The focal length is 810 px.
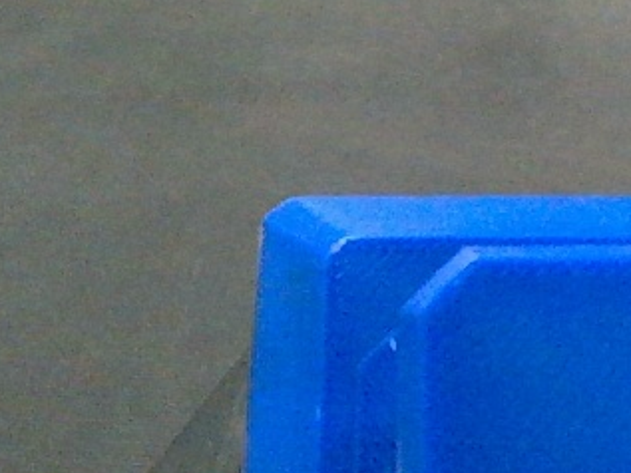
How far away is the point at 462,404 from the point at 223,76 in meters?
0.59

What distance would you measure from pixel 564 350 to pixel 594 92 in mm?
583

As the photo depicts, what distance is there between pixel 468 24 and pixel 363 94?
0.542ft

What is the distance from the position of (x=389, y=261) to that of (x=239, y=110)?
53.7 cm

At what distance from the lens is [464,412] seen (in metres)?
0.06

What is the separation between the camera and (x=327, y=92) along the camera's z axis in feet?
1.99

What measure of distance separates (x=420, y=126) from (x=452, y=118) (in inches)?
1.02

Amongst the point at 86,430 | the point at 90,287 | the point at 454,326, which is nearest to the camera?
the point at 454,326

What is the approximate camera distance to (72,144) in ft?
1.83

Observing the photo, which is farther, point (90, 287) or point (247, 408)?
point (90, 287)

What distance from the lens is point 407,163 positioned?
0.53 m

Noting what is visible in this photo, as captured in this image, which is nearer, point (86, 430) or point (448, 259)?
point (448, 259)

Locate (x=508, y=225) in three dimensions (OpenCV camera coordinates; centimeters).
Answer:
(1.6, -0.1, 6.6)

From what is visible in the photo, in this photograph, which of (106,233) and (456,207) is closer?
(456,207)

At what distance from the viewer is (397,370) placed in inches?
2.45

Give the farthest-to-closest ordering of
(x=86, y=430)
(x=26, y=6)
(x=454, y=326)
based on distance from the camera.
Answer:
(x=26, y=6) → (x=86, y=430) → (x=454, y=326)

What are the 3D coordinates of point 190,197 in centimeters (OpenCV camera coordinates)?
(-7.5, -2.4, 50.7)

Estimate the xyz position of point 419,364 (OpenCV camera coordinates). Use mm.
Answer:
(8, 10, 61)

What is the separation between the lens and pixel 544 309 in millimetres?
63

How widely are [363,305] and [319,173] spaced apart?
0.46m

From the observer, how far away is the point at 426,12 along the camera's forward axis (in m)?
0.72

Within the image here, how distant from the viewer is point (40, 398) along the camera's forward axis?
15.21 inches

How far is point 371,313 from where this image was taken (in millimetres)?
65
